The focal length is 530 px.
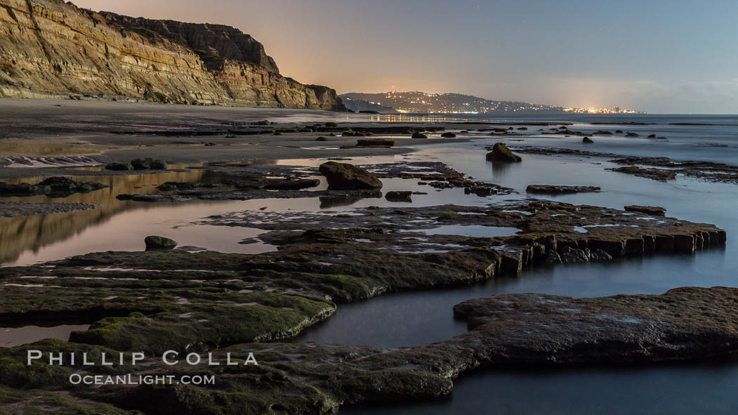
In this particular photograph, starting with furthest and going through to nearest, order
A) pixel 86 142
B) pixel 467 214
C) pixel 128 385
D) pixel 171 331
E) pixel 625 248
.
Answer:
pixel 86 142 > pixel 467 214 > pixel 625 248 > pixel 171 331 > pixel 128 385

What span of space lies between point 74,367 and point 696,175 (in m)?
19.8

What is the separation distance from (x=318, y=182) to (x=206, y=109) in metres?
70.0

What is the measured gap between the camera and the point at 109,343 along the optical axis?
382 cm

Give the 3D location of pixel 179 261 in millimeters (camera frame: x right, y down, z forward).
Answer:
(-2122, 606, 5984)

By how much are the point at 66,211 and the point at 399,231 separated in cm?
572

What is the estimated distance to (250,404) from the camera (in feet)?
10.3

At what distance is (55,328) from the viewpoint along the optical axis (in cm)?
434

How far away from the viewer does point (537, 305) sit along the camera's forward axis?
505 centimetres

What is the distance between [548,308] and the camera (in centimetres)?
496

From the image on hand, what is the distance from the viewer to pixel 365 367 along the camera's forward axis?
3.75 meters

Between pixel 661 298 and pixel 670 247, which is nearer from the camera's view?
pixel 661 298

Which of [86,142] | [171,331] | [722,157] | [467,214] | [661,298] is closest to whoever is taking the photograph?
[171,331]

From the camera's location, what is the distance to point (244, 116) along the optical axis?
65438 mm

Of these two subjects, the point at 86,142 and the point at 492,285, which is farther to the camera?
the point at 86,142

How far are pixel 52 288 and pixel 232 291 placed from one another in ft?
5.40

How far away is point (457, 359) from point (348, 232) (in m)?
3.91

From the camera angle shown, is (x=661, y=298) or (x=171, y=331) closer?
(x=171, y=331)

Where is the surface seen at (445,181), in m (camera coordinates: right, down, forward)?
(2.05, -0.70, 14.34)

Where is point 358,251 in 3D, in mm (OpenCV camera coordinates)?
(-124, 541, 6523)

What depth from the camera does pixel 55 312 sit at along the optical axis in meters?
4.50

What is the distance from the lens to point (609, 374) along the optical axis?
4.04m

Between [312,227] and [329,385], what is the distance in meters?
4.99
